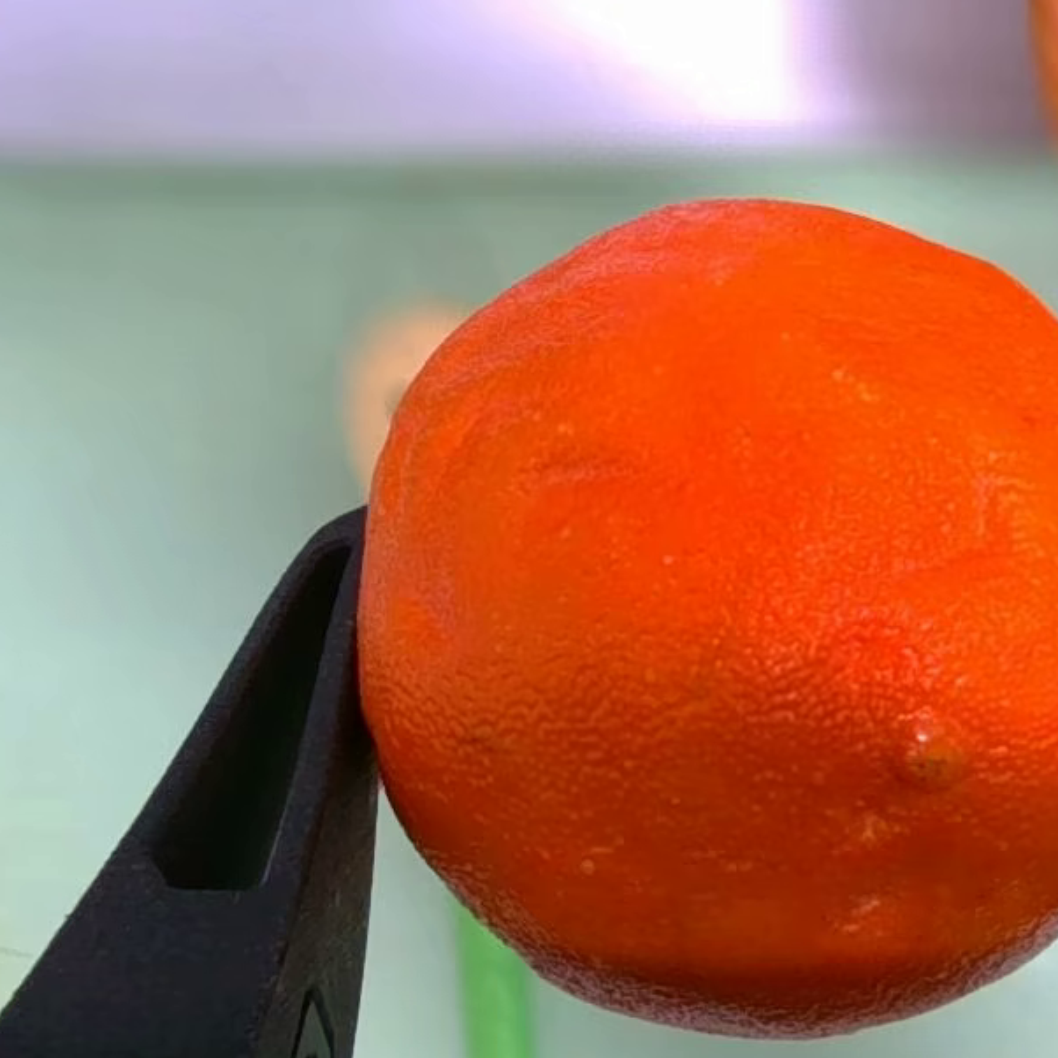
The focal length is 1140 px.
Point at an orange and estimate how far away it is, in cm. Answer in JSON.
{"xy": [775, 633], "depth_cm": 6.8}
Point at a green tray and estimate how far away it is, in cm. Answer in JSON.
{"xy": [50, 340], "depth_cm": 25.5}
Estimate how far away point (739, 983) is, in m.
0.079
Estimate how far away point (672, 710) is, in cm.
7.0
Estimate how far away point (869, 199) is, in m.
0.233
